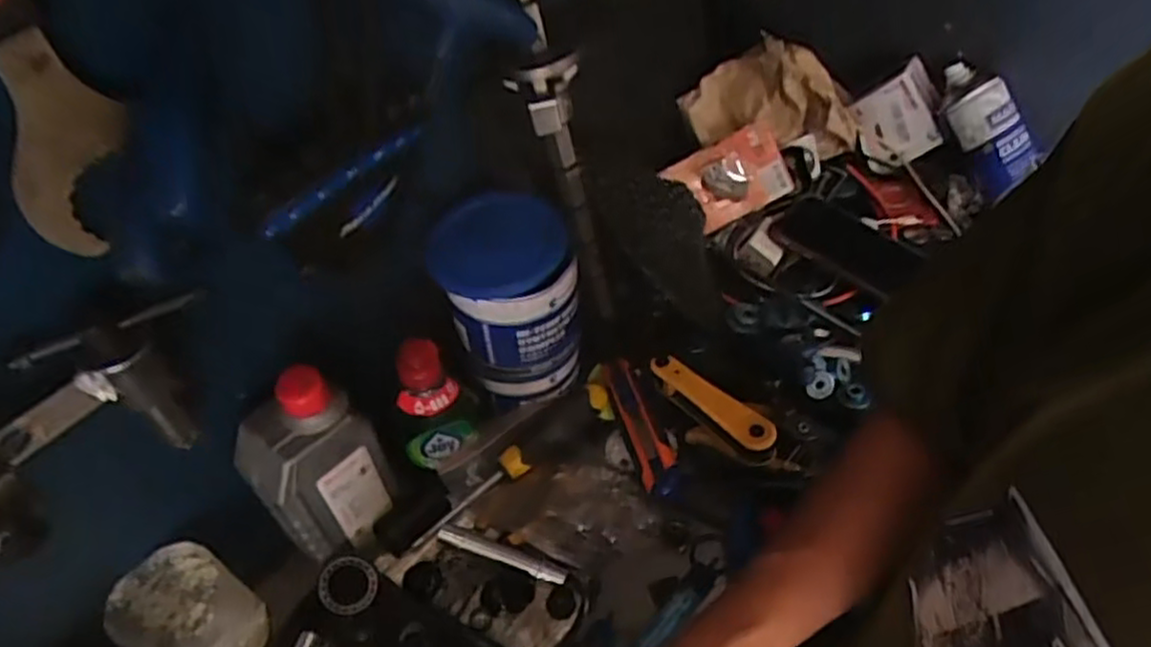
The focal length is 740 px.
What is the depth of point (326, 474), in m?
0.503
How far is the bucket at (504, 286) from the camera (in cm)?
58.3
